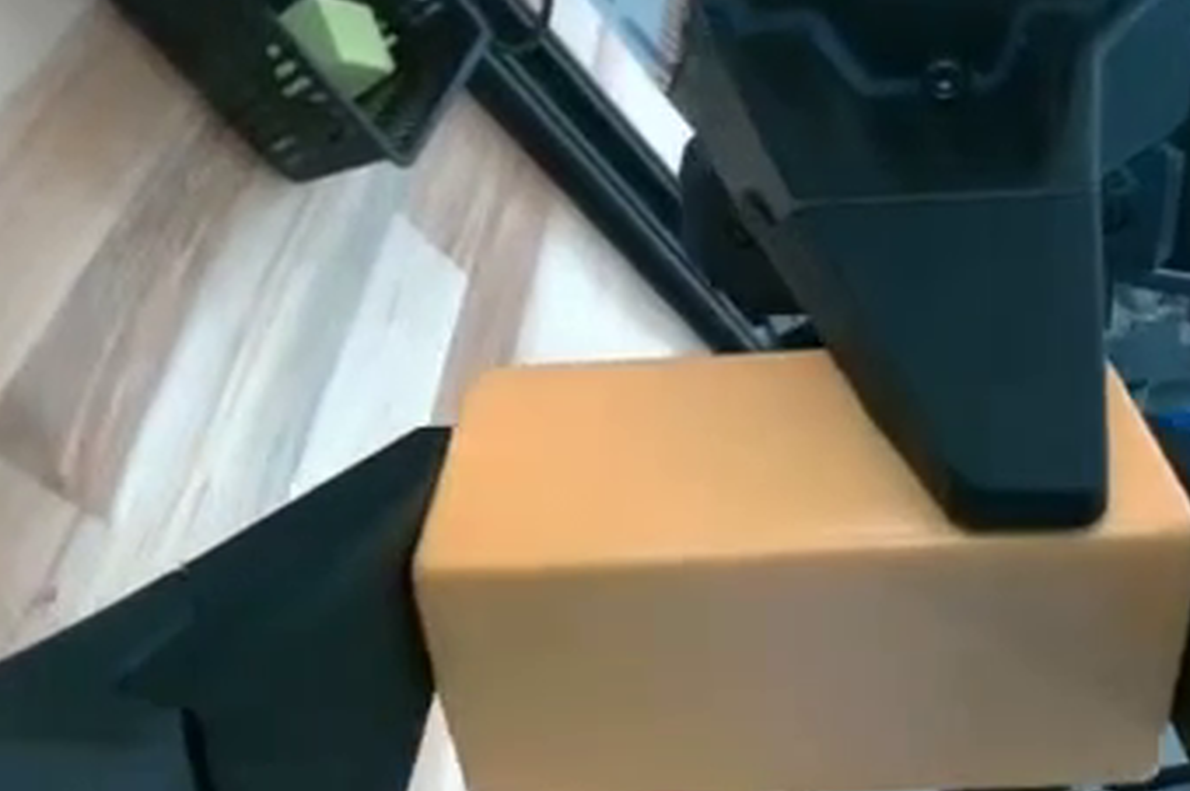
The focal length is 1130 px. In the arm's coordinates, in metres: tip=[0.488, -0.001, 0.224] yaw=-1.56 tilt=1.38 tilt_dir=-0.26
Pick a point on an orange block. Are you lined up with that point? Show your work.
Orange block: pixel (729, 628)
Going straight down, the gripper lands at: (781, 474)
Offset right in the image: about -0.008 m
Offset up in the image: about -0.021 m
Image right, in the arm's axes = (cos(yaw), sin(yaw)) = (cos(-1.56), sin(-1.56)) = (0.011, -1.000)
Image up, in the arm's axes = (-sin(yaw), cos(yaw)) = (1.000, 0.011)
Move = offset right * image right + offset up * image up = -0.008 * (0.011, -1.000) + (-0.021) * (1.000, 0.011) = (-0.021, 0.008) m
New position = tip + move = (0.488, -0.001) + (-0.021, 0.008) = (0.467, 0.007) m
Length of the move = sqrt((-0.021)^2 + 0.008^2) = 0.022 m
Lined up (within 0.02 m)? 0.022 >= 0.02, so no
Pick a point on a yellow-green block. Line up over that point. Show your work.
Yellow-green block: pixel (341, 15)
Going straight down, the gripper lands at: (781, 474)
Offset right in the image: about 0.008 m (measured parallel to the ground, though from here the point appears left of the landing spot)
Offset up in the image: about 0.312 m
Image right, in the arm's axes = (cos(yaw), sin(yaw)) = (cos(-1.56), sin(-1.56)) = (0.011, -1.000)
Image up, in the arm's axes = (-sin(yaw), cos(yaw)) = (1.000, 0.011)
Move = offset right * image right + offset up * image up = 0.008 * (0.011, -1.000) + 0.312 * (1.000, 0.011) = (0.312, -0.005) m
New position = tip + move = (0.488, -0.001) + (0.312, -0.005) = (0.800, -0.006) m
Length of the move = sqrt(0.312^2 + (-0.005)^2) = 0.312 m
Already lined up (within 0.02 m)? 0.312 >= 0.02, so no
